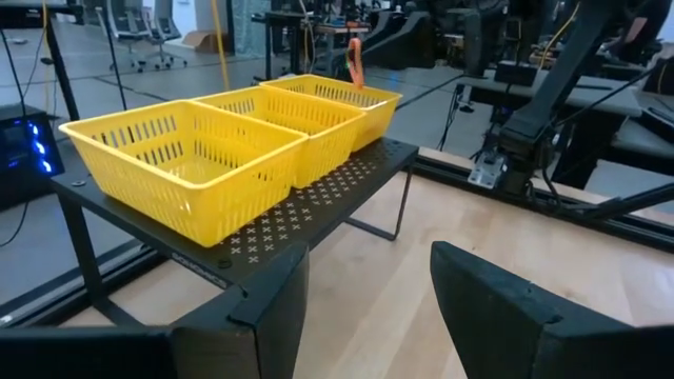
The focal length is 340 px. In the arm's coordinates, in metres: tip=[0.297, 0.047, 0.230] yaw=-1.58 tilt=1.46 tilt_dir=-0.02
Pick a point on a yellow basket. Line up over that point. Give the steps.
Yellow basket: pixel (233, 147)
Spot straight below the gripper: below the image
Offset right in the image ~ -0.103 m
Offset up in the image ~ 0.209 m
Image right, in the arm's axes = (cos(yaw), sin(yaw)) = (cos(-1.58), sin(-1.58)) = (-0.009, -1.000)
Image up, in the arm's axes = (-sin(yaw), cos(yaw)) = (1.000, -0.009)
Move = offset right * image right + offset up * image up = -0.103 * (-0.009, -1.000) + 0.209 * (1.000, -0.009) = (0.210, 0.101) m
New position = tip + move = (0.297, 0.047) + (0.210, 0.101) = (0.507, 0.148) m
Distance to move = sqrt(0.210**2 + 0.101**2) = 0.233 m
Already lined up (within 0.02 m)? 0.233 >= 0.02, so no
